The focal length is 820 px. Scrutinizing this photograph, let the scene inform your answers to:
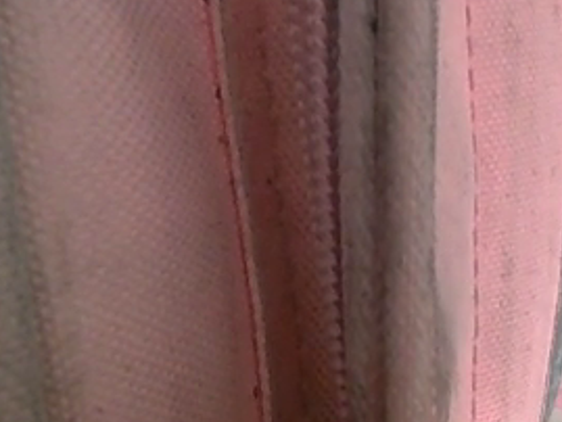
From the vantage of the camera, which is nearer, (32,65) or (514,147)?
(32,65)

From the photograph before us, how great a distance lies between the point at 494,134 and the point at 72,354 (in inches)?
1.84

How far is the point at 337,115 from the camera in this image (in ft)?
0.214

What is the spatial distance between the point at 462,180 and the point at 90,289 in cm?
3.8

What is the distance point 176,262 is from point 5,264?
1.4cm

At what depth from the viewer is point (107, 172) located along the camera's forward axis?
0.211ft

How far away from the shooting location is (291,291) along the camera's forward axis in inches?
2.93

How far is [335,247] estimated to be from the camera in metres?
0.069

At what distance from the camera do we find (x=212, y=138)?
0.225ft

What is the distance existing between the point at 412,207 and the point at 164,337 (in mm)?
23

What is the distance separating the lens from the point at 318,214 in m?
0.069

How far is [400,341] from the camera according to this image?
6.6cm

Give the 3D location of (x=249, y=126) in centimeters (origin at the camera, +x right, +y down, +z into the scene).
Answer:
(-0.2, -0.7, 6.9)

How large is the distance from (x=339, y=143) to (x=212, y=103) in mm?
11

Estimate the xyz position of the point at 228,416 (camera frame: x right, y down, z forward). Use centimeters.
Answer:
(-0.5, 1.8, 7.4)

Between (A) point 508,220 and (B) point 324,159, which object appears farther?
(A) point 508,220

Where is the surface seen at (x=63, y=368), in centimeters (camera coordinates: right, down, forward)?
(-1.6, 1.2, 6.5)

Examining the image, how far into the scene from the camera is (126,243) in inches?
2.62

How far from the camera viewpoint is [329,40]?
64mm

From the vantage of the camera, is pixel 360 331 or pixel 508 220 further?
pixel 508 220
